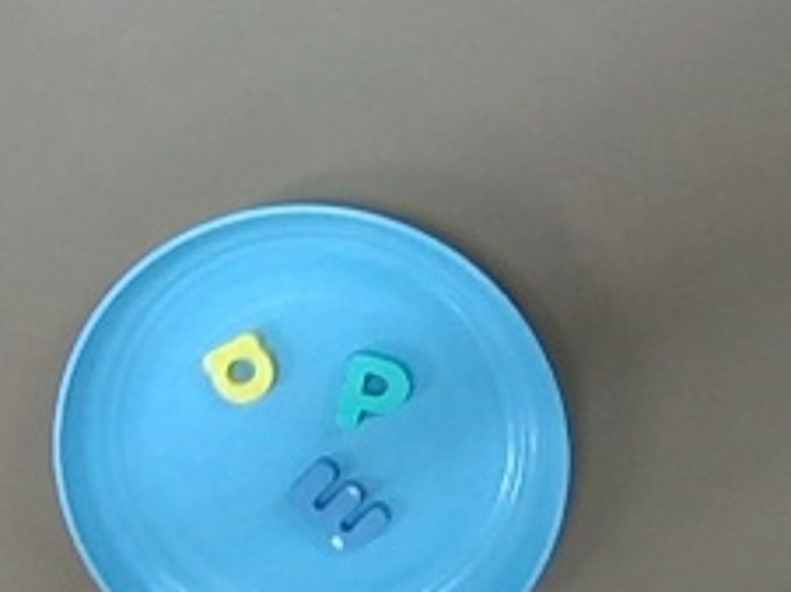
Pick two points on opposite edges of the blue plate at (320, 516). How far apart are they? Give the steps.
True size ≈ 19.4 cm
Opposite edges: (57, 453), (565, 453)
Size in the image = 565 - 57 = 508 px
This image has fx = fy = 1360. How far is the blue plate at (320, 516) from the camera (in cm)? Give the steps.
Depth = focal length × true size / size in the image = 1360 × 19.4 / 508 = 51.9 cm
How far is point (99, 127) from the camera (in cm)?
52.9
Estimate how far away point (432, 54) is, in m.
0.514
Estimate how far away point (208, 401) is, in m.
0.532
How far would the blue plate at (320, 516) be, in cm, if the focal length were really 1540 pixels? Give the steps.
Depth = focal length × true size / size in the image = 1540 × 19.4 / 508 = 58.8 cm
